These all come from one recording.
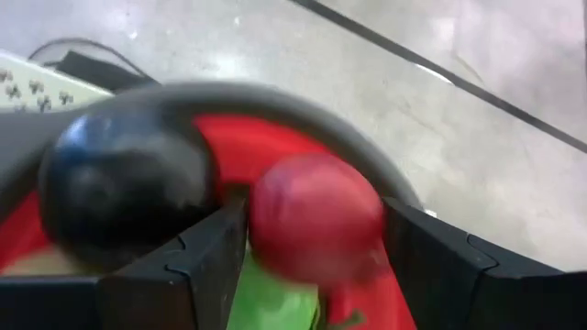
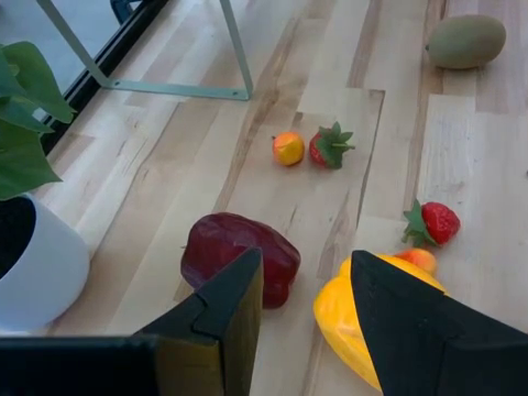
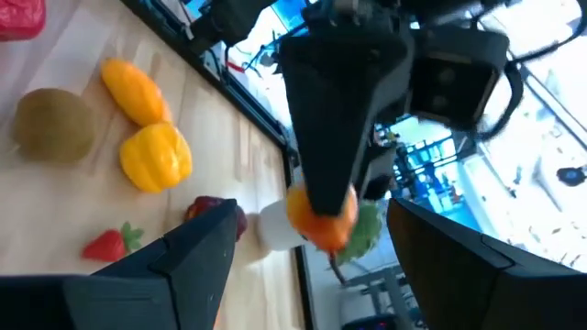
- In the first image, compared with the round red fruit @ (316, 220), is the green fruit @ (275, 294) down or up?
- Down.
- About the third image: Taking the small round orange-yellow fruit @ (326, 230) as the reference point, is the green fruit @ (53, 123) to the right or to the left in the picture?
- Left.
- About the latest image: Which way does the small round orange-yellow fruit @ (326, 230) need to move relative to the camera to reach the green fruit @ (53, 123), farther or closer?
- Farther.
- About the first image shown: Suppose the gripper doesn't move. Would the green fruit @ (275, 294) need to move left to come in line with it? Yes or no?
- No.
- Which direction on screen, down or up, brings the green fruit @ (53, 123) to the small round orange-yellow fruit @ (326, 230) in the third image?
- Down.
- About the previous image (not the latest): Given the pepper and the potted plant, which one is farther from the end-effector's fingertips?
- The potted plant.
